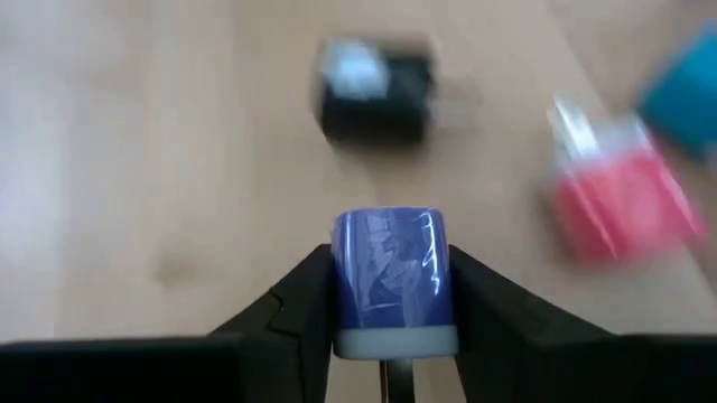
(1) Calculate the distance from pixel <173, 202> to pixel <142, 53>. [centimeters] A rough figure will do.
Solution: 9
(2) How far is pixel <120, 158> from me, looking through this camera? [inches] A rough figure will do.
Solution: 7
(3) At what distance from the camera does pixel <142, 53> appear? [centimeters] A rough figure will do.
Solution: 19
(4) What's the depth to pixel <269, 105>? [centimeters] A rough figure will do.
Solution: 17
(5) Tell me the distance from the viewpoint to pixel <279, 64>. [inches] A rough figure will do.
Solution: 7
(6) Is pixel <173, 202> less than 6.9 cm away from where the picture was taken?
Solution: nope
